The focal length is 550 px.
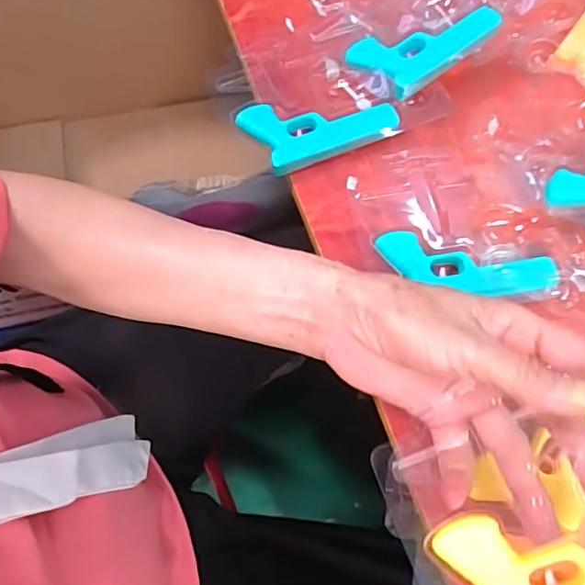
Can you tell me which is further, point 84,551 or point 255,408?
point 255,408

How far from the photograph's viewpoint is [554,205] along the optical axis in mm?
388

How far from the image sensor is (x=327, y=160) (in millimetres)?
435

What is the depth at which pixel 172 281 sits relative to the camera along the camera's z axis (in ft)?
1.05

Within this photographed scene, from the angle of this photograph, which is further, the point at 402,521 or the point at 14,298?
the point at 14,298

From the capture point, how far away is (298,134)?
1.429ft

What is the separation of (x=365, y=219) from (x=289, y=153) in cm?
7.8

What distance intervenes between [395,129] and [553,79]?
0.472 feet

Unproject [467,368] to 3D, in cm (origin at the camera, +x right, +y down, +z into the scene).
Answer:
(8.2, 3.6, 26.1)

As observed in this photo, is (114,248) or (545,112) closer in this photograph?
(114,248)

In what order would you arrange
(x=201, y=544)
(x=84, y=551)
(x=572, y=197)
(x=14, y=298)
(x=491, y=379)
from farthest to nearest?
1. (x=14, y=298)
2. (x=201, y=544)
3. (x=572, y=197)
4. (x=84, y=551)
5. (x=491, y=379)

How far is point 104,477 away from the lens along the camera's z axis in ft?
1.11

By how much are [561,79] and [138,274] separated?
0.38 metres

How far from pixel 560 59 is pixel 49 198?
41.8 cm

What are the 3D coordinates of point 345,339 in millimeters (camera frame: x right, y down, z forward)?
(27, 24, 287)

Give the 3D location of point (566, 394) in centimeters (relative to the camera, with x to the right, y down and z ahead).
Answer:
(12.4, 4.6, 25.3)

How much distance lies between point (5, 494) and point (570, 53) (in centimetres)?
51.1

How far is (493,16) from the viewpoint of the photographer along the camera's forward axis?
0.43 metres

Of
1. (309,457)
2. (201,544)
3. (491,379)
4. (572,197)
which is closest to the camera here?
(491,379)

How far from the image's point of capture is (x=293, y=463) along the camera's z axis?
3.191ft

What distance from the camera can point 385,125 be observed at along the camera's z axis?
43.6cm

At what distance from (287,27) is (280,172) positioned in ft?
0.50

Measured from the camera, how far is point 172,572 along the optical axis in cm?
37.6
